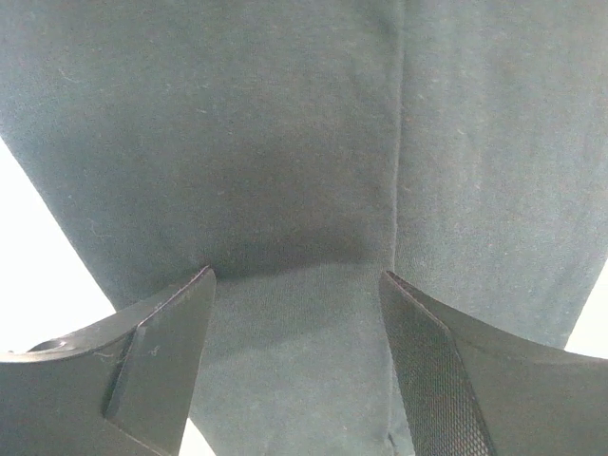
camera distance: pixel (375, 282) less than pixel (486, 380)? Answer in JSON.
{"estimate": false}

Depth reading at pixel (199, 375) (cm)? Answer in JSON.
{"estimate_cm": 17.9}

Find the distance between pixel (28, 128) and the camera. Report lengths in cm. Answer in JSON.
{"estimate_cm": 10.5}

How far into the scene is pixel (74, 192), counting from the camera (cm)? Answer in JSON.
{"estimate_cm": 11.8}

Does pixel (54, 22) lie farther from the camera than pixel (291, 400)? Answer in JSON.
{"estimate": false}

